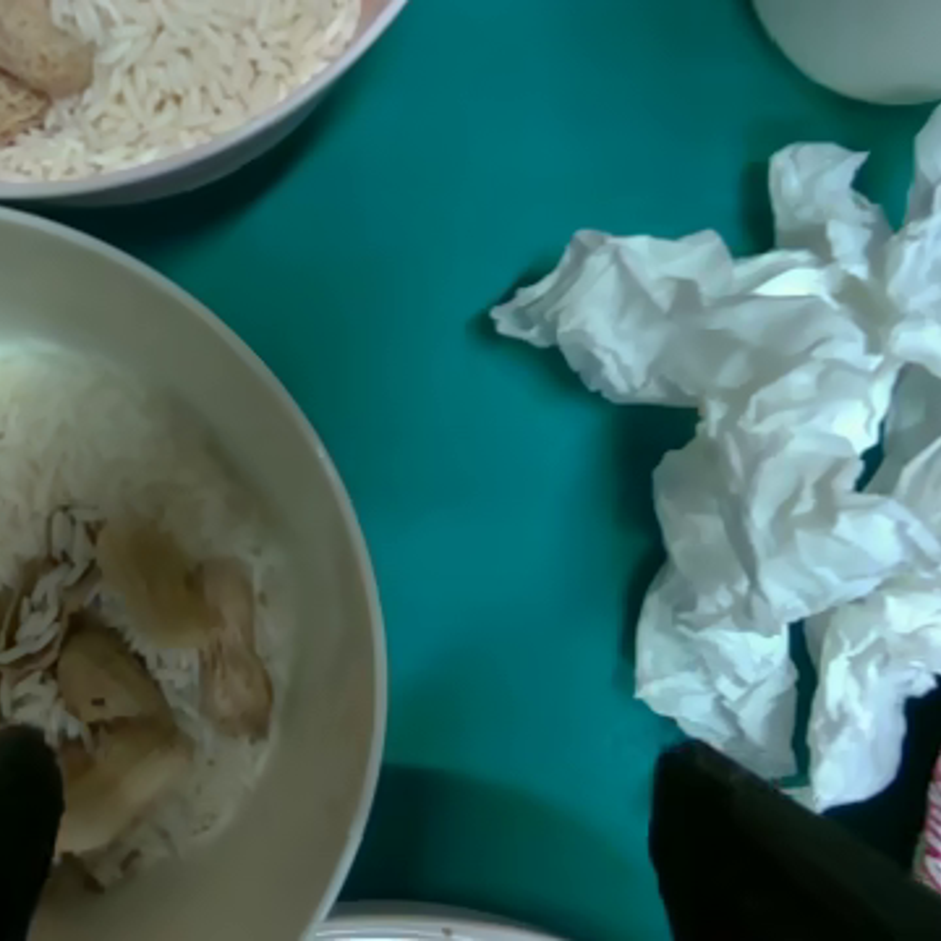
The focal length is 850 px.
Give the horizontal offset in the image from the fingertips to the teal tray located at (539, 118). Use cm.
right 3.3 cm
Along the tool's pointing axis, how far past the tip is the teal tray (cm)?
roughly 9.4 cm
Up-down offset from the TCP line to the teal tray, per the wrist camera (cm)?
up 6.2 cm
